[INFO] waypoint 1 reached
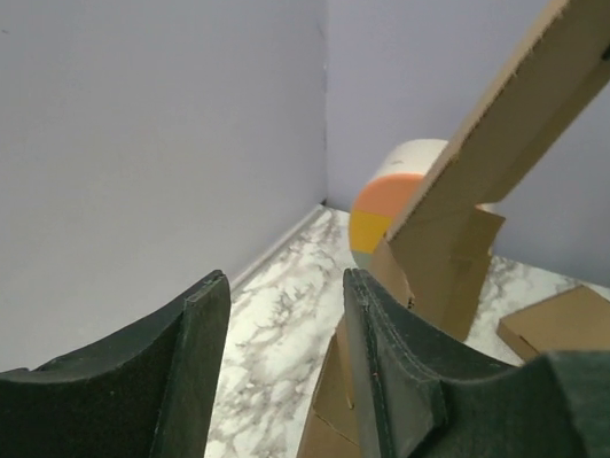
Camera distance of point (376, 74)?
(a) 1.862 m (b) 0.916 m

(b) 0.916 m

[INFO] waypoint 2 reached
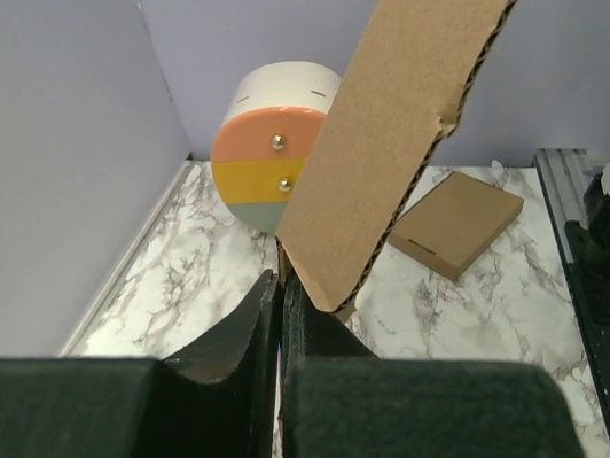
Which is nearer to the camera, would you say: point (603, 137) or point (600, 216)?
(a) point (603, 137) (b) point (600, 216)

(b) point (600, 216)

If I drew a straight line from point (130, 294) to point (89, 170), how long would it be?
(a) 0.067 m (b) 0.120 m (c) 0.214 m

(c) 0.214 m

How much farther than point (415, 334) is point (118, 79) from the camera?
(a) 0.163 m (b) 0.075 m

(a) 0.163 m

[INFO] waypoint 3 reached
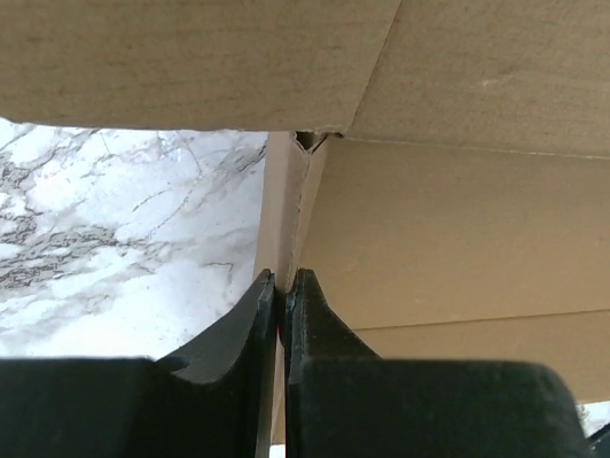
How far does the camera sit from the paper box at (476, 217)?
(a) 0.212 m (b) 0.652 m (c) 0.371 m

(a) 0.212 m

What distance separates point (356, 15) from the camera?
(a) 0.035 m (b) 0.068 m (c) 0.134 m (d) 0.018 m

(b) 0.068 m

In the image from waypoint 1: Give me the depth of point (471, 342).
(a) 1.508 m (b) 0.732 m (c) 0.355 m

(b) 0.732 m

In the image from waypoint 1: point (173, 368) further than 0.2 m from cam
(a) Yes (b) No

(b) No

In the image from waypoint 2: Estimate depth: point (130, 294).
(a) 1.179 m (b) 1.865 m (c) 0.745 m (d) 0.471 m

(c) 0.745 m

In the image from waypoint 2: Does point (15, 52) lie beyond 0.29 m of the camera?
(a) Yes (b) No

(a) Yes

